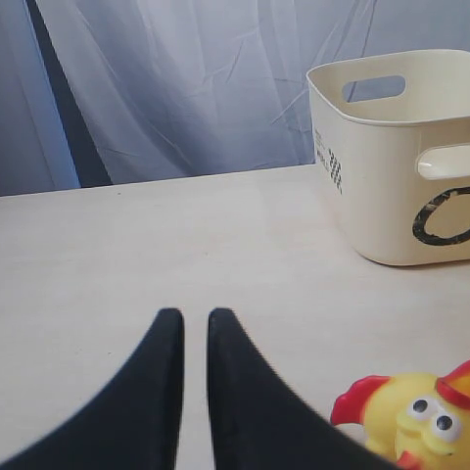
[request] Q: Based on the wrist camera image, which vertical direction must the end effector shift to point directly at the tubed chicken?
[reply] Down
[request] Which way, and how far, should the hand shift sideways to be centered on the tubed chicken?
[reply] 11.1 cm to the right
